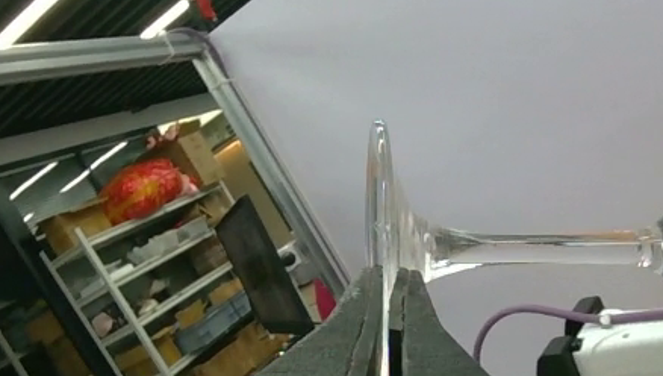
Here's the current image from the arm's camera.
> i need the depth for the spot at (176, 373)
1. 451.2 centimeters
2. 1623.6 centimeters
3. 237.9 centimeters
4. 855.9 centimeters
1
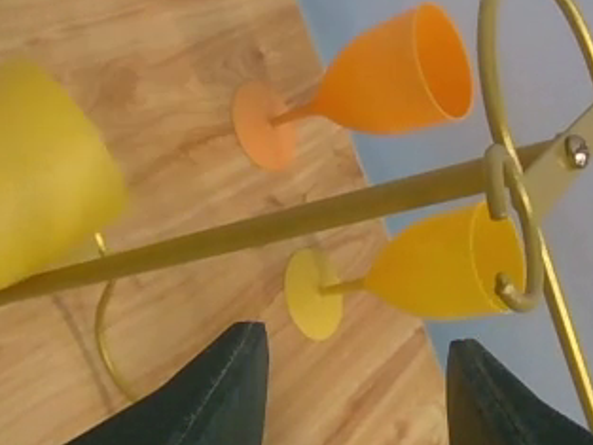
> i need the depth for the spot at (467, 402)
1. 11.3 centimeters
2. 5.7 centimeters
1
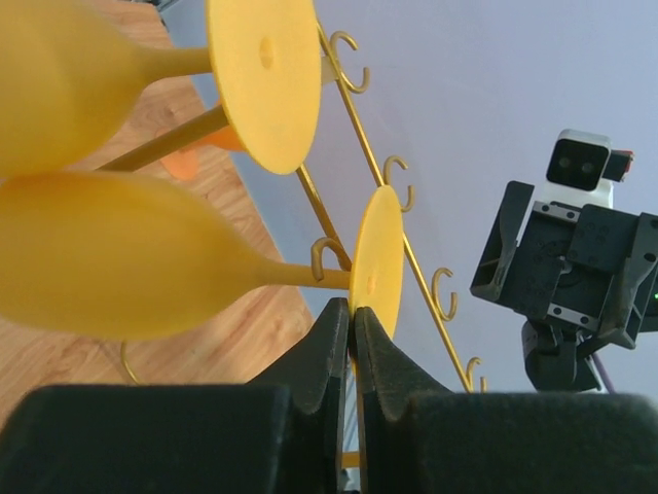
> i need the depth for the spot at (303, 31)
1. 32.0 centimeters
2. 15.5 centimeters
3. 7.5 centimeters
2
